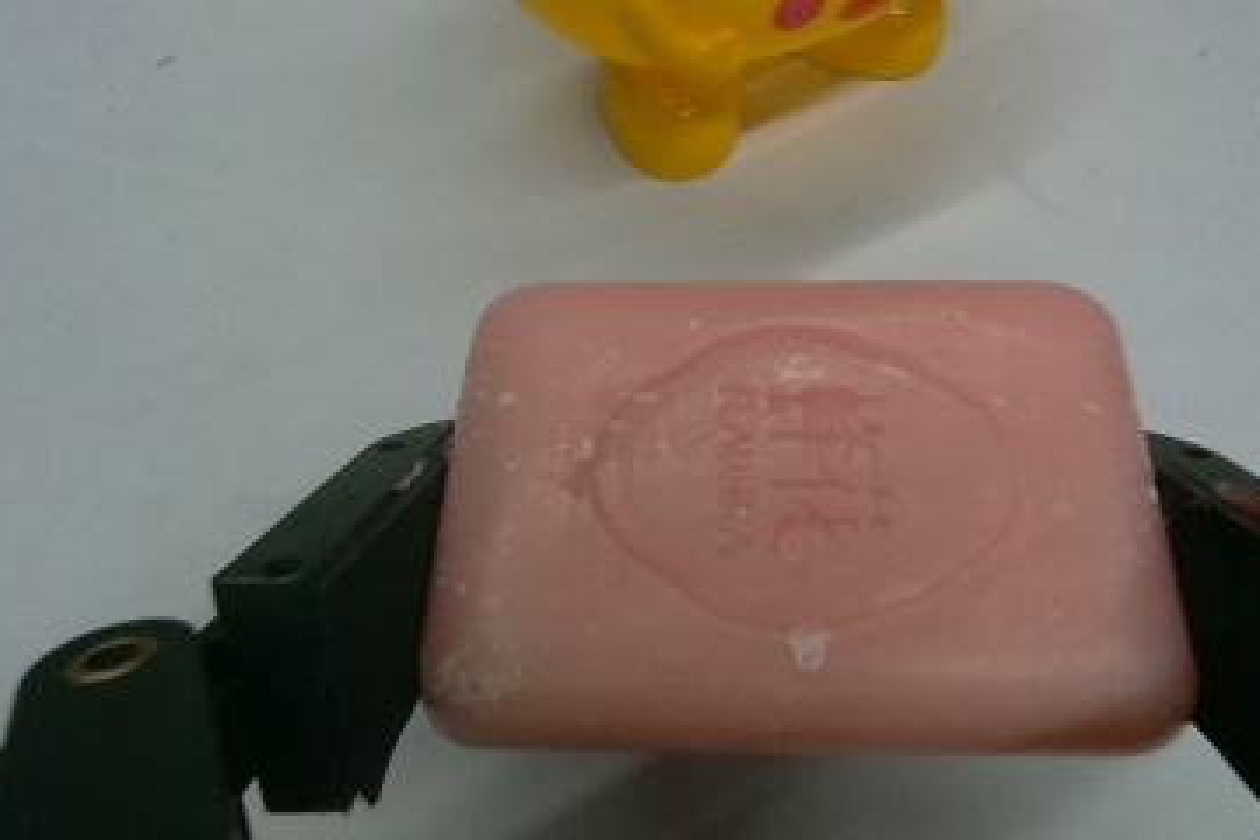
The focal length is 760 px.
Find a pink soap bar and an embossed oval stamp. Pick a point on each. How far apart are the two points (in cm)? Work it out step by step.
Pink soap bar: pixel (803, 540), depth ≈ 7.4 cm
Embossed oval stamp: pixel (803, 477), depth ≈ 7.6 cm
Difference across the image ≈ 0.6 cm
Depth difference = 7.6 − 7.4 = 0.2 cm
Straight-line distance = √(difference across the image² + depth difference²) = √(0.6² + 0.2²) = 0.6 cm
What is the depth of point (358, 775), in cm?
6.8
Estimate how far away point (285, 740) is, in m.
0.066
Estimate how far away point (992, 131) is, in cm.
17.8
